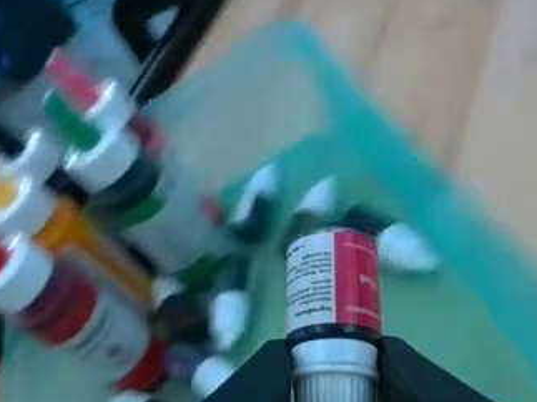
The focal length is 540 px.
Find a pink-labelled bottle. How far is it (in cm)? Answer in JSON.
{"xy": [35, 286], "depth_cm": 20.5}
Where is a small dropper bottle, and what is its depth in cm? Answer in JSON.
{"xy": [39, 215], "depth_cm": 23.2}
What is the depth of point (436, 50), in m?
0.318
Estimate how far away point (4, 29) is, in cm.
278.6
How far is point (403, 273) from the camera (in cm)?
23.8
